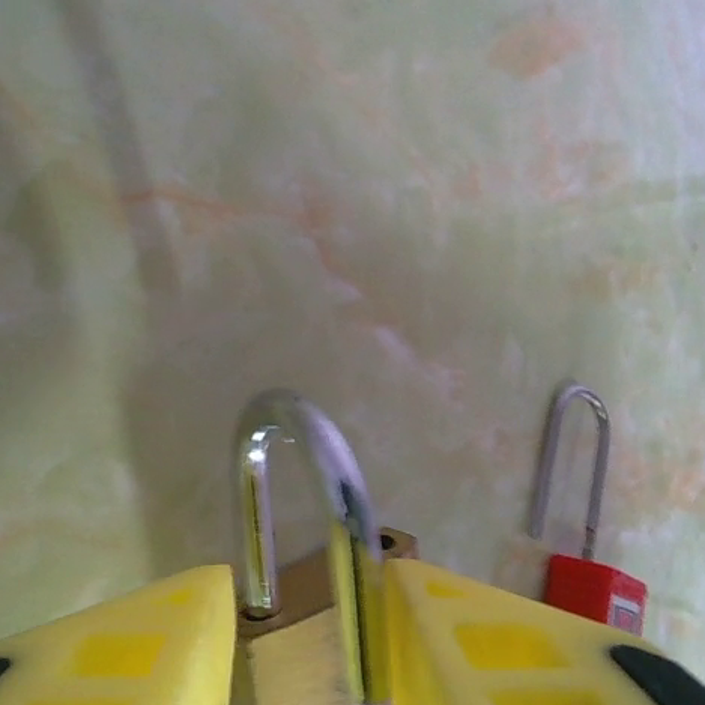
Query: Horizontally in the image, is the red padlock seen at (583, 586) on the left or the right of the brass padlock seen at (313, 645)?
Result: Right
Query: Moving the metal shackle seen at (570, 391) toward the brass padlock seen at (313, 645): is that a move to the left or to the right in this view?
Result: Left
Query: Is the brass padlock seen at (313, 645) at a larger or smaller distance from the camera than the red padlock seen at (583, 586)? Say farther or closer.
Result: Closer
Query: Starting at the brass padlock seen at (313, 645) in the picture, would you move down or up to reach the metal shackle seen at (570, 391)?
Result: Up
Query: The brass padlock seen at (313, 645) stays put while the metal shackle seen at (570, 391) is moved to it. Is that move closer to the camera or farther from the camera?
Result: Closer
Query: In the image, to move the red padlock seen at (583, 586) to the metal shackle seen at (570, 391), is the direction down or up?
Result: Up
